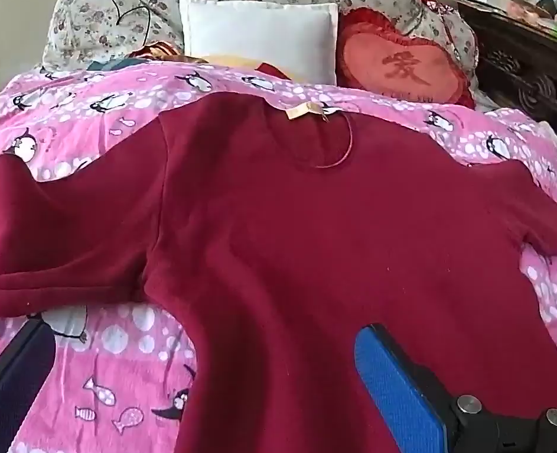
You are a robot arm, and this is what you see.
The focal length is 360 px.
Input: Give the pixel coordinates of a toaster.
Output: I don't see a toaster.
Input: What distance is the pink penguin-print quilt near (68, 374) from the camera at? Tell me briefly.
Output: It's about 19.2 centimeters away.
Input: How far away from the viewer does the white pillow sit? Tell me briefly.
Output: The camera is 78.8 centimeters from the white pillow.
